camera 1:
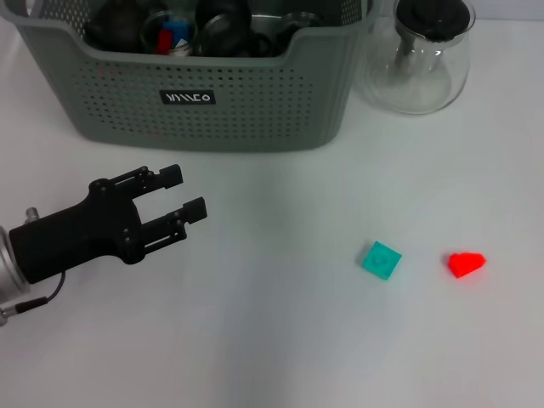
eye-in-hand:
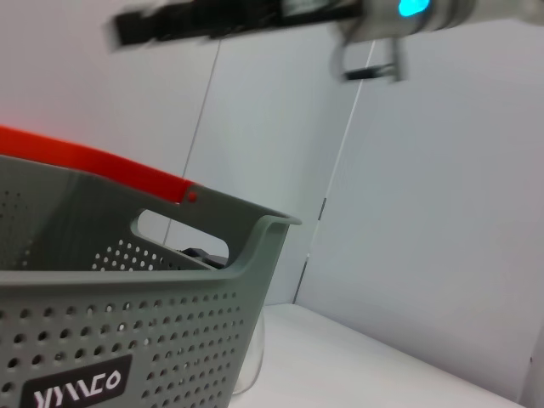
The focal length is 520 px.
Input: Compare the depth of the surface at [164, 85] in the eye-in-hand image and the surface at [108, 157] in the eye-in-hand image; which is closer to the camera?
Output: the surface at [108, 157] in the eye-in-hand image
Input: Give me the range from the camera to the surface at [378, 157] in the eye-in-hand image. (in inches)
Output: 36.8 inches
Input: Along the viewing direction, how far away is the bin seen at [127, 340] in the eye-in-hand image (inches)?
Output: 9.9 inches
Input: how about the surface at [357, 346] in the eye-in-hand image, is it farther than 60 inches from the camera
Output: no
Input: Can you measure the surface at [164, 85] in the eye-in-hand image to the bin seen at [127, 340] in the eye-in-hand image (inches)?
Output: 14.9 inches
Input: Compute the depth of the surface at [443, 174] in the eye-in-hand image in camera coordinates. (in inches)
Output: 34.7 inches
